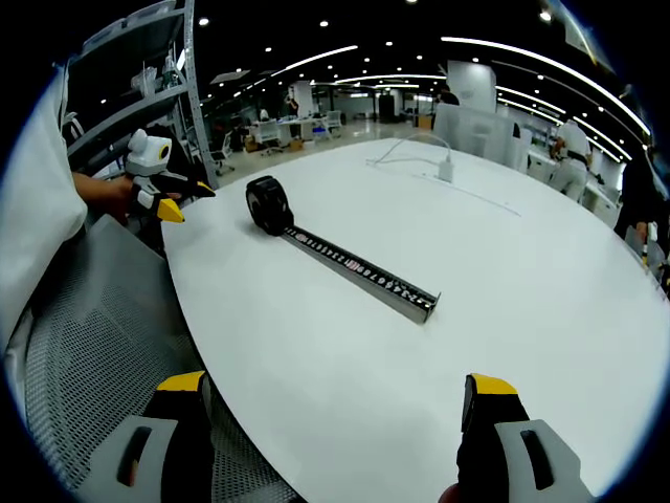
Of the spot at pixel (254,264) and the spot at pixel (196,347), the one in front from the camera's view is the spot at pixel (196,347).
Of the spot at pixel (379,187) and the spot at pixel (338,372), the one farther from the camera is the spot at pixel (379,187).
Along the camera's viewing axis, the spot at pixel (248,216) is 39 cm out.
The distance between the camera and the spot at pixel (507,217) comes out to 31 cm.
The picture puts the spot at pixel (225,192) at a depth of 56 cm.
